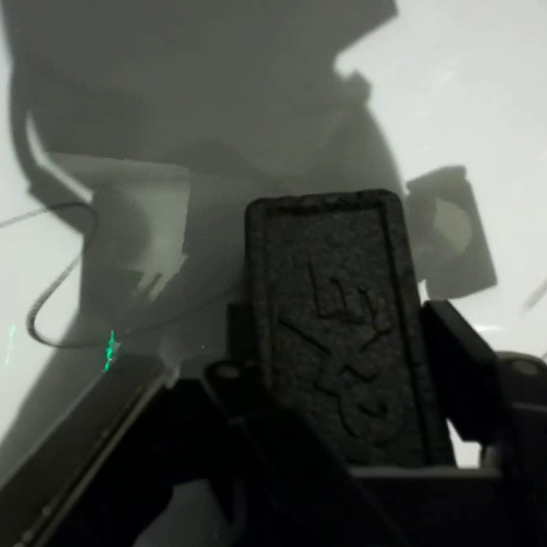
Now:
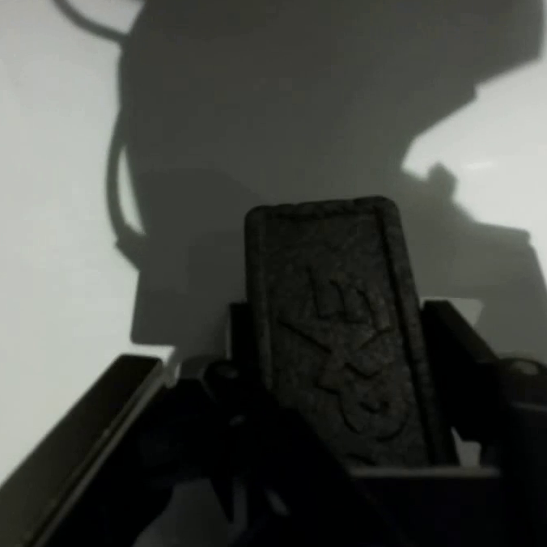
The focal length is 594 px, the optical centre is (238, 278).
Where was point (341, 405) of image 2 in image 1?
moved
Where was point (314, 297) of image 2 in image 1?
moved
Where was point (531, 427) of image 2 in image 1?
on the gripper
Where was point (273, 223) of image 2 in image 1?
moved
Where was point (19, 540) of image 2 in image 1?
on the gripper
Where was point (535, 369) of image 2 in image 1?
on the gripper
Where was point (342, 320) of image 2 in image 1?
moved
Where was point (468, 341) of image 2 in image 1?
on the gripper
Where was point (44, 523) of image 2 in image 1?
on the gripper
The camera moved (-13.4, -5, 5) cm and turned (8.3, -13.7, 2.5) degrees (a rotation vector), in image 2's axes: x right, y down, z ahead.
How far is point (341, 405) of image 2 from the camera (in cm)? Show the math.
Match in image 1: it moved, so can't triangulate
Estimated depth ~ 14.4 cm
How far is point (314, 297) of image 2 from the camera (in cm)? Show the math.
Match in image 1: it moved, so can't triangulate
Estimated depth ~ 16.0 cm
